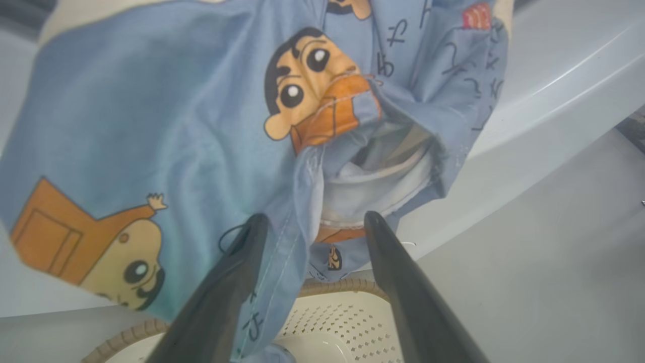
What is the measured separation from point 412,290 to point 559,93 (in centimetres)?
17.1

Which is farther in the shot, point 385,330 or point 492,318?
point 492,318

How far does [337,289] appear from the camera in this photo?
0.230 meters

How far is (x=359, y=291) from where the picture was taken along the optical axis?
236 millimetres

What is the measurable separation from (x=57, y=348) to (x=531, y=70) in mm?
488

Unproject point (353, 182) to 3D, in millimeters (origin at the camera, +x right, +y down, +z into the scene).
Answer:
(13, 4, 99)

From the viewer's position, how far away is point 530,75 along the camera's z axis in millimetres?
146

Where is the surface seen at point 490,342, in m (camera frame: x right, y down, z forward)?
(0.274, 0.275, 0.384)

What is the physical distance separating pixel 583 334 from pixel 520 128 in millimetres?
590

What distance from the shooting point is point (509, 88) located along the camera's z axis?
152 millimetres

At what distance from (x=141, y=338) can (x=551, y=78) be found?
319 millimetres

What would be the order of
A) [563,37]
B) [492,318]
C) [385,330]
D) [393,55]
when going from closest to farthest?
[393,55], [563,37], [385,330], [492,318]

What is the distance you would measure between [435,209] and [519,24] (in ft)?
0.563

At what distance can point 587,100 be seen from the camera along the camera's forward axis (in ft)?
0.498

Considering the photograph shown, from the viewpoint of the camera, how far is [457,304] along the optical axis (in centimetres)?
40.7

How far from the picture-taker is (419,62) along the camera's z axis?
0.306ft

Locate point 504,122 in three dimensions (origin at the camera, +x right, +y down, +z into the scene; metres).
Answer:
(0.121, -0.033, 0.161)

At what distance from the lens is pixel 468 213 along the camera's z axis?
293mm

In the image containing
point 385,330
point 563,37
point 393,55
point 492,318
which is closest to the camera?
point 393,55

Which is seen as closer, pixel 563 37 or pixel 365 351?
pixel 563 37

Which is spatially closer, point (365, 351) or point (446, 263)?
point (365, 351)

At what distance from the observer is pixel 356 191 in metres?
0.102
